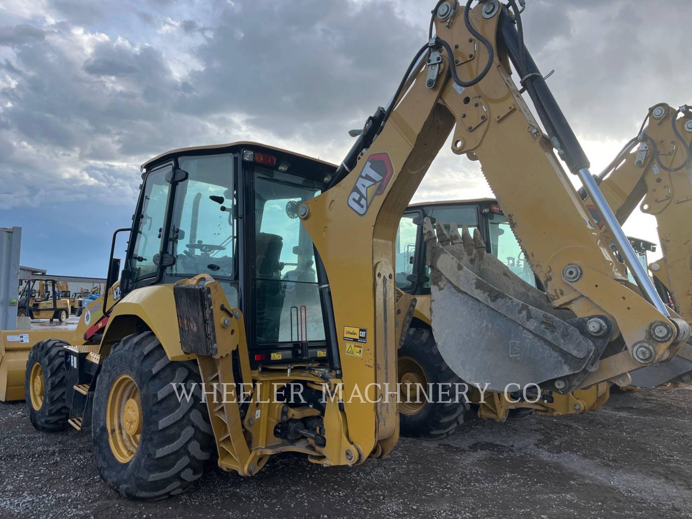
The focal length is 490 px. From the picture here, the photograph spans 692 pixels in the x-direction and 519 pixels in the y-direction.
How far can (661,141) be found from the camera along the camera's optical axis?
536cm

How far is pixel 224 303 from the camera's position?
303 centimetres

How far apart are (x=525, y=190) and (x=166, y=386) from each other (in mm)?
2458

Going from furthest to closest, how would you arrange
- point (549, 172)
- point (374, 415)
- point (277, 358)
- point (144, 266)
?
point (144, 266)
point (277, 358)
point (374, 415)
point (549, 172)

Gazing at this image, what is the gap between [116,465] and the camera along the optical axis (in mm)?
3293

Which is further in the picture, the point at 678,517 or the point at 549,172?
the point at 678,517

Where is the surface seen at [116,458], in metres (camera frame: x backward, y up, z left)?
(-3.36, -1.37, 1.58)

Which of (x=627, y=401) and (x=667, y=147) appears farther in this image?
(x=627, y=401)

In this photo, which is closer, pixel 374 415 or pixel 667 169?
pixel 374 415

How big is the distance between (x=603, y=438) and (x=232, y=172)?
4597 millimetres

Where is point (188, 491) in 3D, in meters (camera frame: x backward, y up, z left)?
(-3.33, -1.58, 1.07)

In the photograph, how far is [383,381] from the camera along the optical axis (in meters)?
2.89

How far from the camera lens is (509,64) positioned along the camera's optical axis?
259 centimetres

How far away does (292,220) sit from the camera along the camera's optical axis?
12.1 feet

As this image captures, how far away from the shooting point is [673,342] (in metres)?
2.01

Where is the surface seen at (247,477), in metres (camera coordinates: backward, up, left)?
(-3.59, -1.60, 0.72)

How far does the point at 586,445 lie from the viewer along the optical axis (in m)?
4.85

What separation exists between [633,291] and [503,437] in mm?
3469

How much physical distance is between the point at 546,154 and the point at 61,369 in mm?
4847

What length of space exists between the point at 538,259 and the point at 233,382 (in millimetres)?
1966

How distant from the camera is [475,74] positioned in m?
2.59

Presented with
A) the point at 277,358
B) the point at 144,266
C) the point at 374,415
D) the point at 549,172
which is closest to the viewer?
the point at 549,172

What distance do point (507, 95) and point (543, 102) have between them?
0.59 feet
